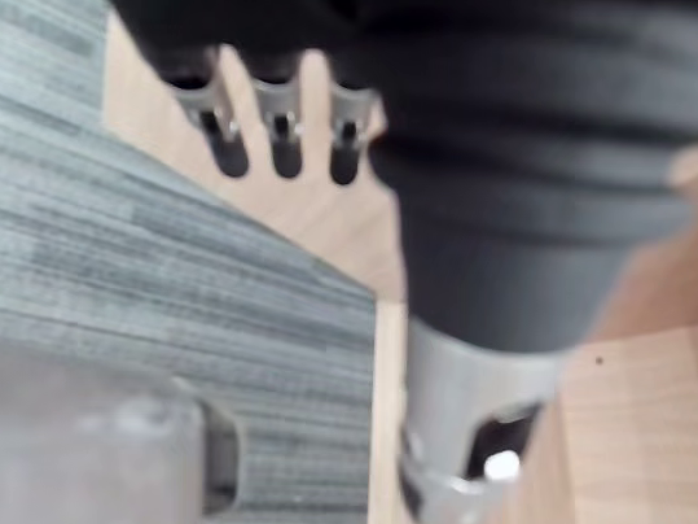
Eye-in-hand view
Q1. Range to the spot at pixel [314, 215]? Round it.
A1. Around 45 cm.

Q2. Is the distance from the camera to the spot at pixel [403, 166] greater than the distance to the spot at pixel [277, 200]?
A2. Nope

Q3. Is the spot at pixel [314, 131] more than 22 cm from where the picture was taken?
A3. Yep

